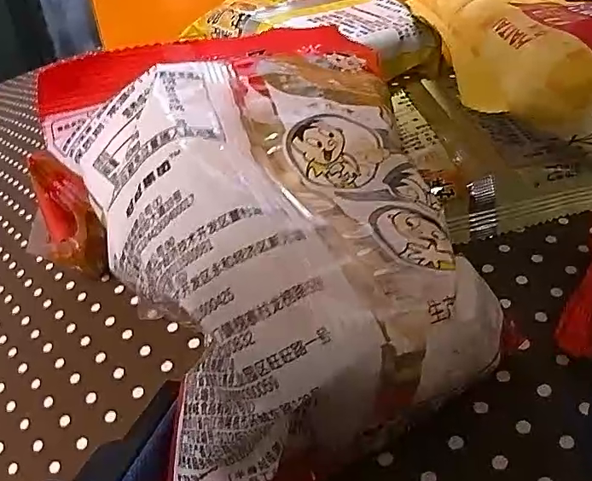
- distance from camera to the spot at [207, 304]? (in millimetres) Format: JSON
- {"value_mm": 91}
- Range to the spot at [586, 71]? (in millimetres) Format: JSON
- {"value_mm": 114}
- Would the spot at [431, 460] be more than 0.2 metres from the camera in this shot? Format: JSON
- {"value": false}
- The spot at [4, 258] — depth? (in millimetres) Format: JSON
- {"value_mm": 231}
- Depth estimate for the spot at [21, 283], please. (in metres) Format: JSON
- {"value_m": 0.207}
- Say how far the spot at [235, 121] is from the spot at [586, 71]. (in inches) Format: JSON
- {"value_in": 3.4}
